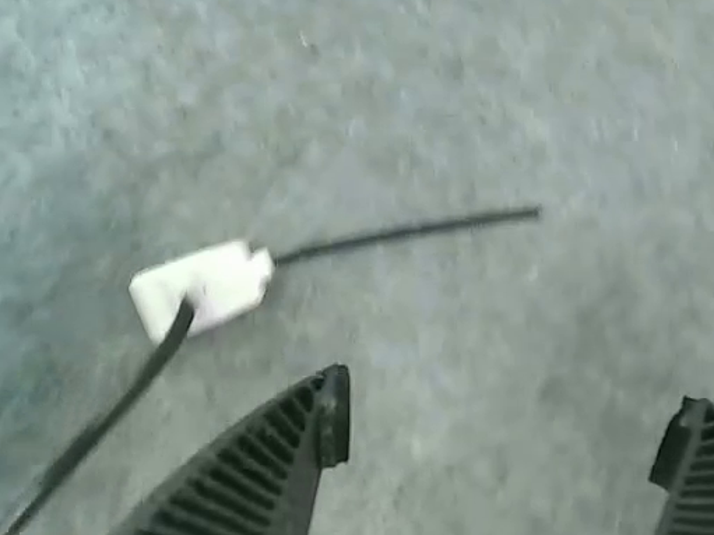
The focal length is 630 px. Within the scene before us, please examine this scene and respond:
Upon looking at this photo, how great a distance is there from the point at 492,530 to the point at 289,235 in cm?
17.4

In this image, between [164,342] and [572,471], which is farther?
[572,471]

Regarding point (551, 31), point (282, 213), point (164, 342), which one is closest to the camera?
point (164, 342)

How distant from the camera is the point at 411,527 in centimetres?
29.8

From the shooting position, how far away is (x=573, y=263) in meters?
0.314

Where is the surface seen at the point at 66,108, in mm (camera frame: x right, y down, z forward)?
(-126, -69, 288)

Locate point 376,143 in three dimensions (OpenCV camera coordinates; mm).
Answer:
(10, -60, 305)

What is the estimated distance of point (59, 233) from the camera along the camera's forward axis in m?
0.285

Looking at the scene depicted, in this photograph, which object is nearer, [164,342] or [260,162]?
[164,342]

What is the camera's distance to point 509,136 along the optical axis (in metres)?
0.314

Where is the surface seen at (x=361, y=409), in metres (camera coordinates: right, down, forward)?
(0.002, 0.067, 0.296)

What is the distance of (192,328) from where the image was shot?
0.883 ft

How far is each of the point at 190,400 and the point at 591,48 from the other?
0.263 metres

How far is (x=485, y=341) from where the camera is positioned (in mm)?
305

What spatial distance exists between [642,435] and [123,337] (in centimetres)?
25.6

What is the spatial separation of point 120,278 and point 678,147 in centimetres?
28.5

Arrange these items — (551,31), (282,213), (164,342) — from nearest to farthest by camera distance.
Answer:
(164,342) → (282,213) → (551,31)

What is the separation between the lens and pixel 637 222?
12.60 inches

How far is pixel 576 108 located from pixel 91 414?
0.273 m

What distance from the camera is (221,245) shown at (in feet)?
0.960

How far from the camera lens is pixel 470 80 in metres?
0.313

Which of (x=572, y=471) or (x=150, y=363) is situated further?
(x=572, y=471)

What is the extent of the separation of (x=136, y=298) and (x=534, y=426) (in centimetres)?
19.5
